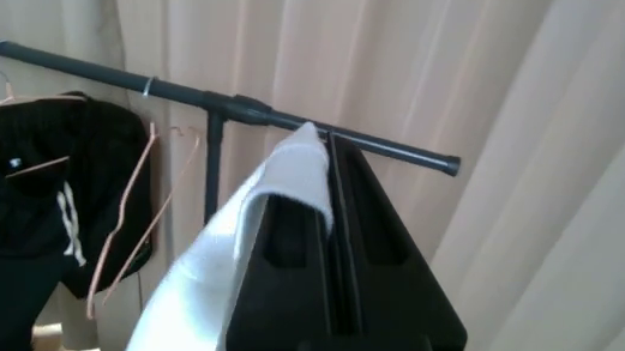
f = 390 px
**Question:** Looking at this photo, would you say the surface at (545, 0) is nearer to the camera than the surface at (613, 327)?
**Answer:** Yep

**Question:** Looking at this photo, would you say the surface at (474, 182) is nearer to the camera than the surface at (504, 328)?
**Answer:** Yep

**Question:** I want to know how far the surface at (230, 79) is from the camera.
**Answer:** The camera is separated from the surface at (230, 79) by 31.2 inches.

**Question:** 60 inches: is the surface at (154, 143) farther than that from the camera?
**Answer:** Nope

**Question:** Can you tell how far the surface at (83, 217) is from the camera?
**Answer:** The surface at (83, 217) sits 29.0 inches from the camera.

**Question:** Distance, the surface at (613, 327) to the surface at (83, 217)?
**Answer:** Going straight from the surface at (613, 327) to the surface at (83, 217) covers 42.1 inches.

